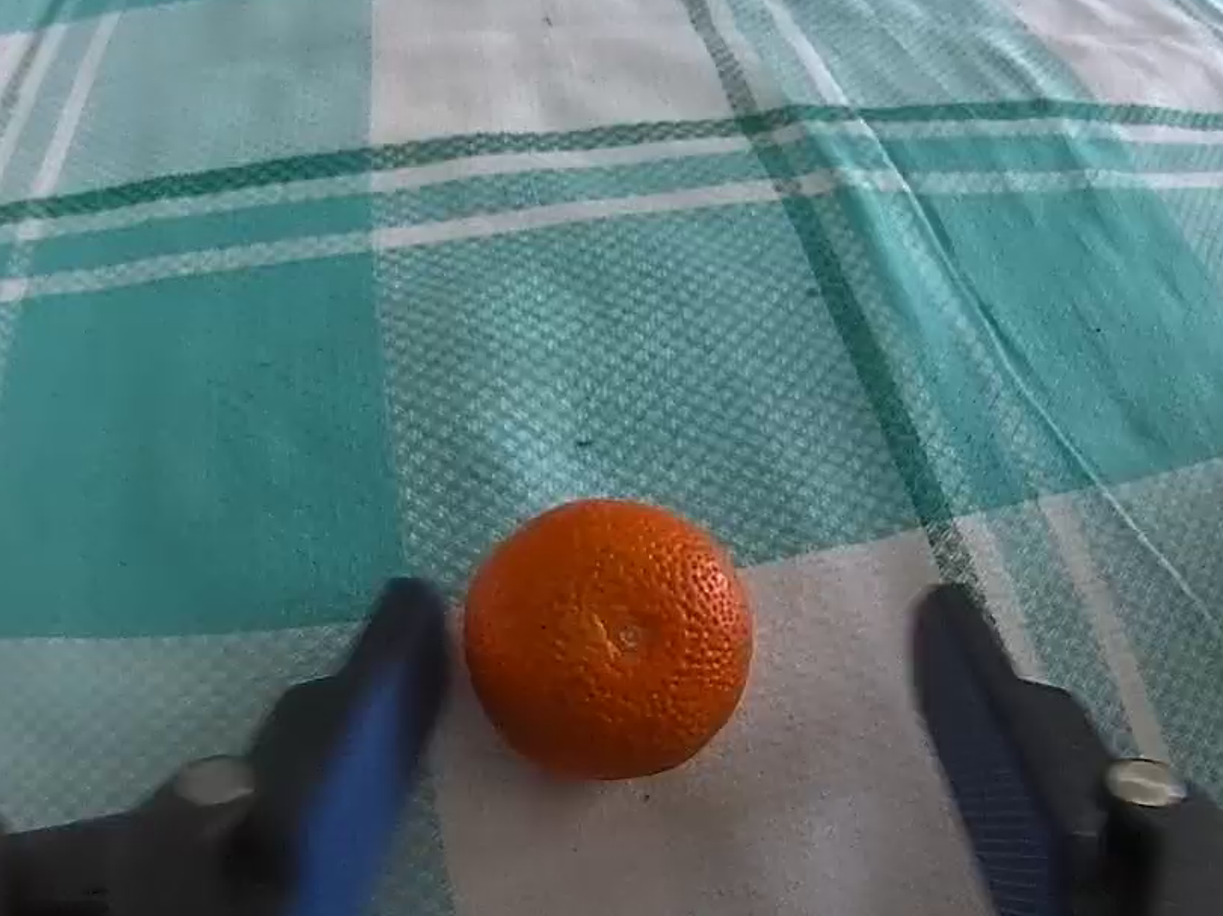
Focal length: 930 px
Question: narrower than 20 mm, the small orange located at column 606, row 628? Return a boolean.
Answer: False

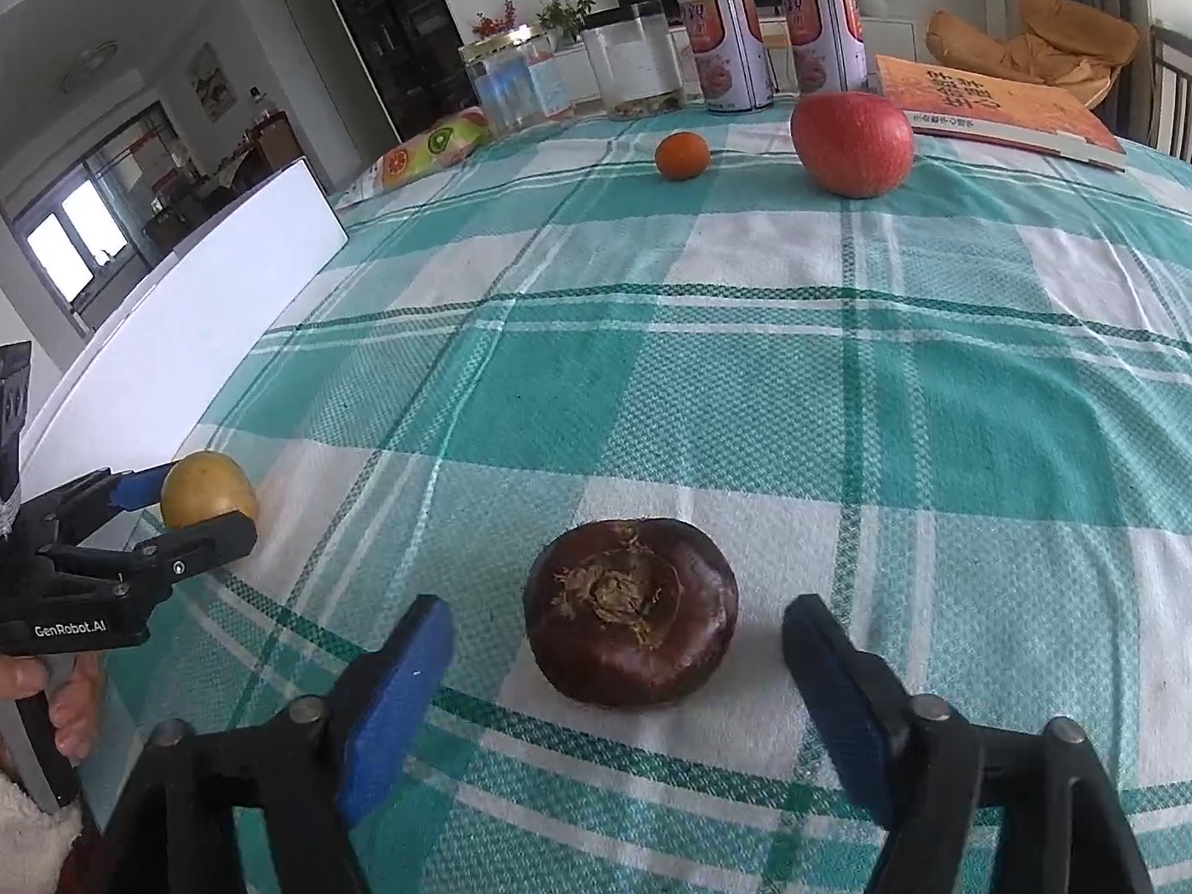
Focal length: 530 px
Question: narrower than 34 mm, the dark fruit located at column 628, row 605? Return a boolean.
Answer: False

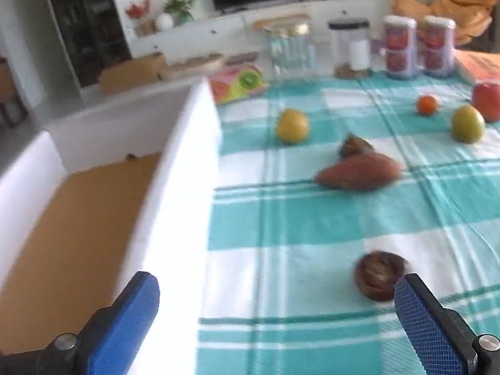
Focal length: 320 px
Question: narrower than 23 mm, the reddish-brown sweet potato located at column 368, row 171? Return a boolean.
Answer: False

